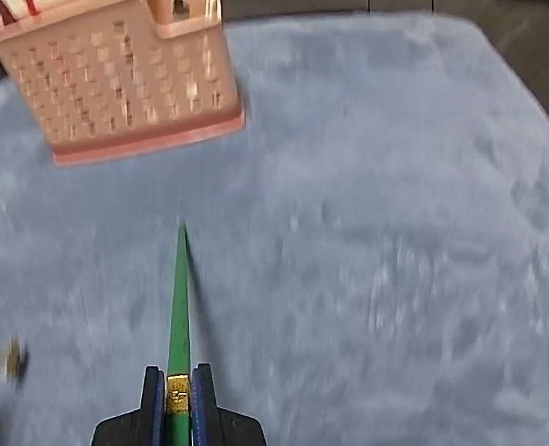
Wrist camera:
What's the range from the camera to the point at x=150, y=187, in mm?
Roughly 354 mm.
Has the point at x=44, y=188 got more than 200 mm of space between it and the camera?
Yes.
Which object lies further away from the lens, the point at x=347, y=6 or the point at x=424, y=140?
The point at x=347, y=6.
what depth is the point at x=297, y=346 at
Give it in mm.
Roughly 248 mm.
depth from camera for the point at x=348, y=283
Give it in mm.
Roughly 274 mm.
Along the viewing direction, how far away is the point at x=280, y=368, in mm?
Roughly 240 mm.
